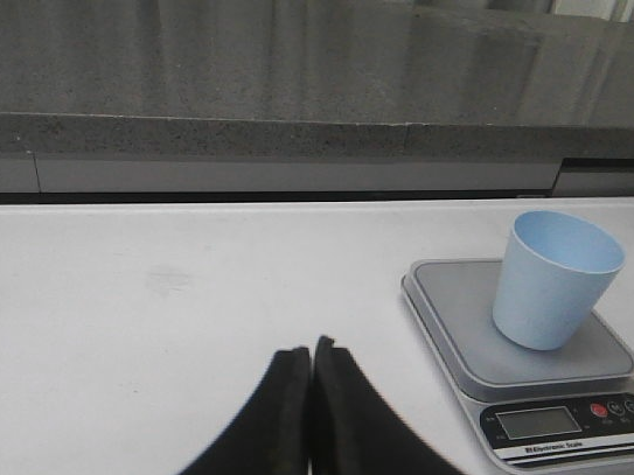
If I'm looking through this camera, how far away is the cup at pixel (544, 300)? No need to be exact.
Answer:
Approx. 0.39 m
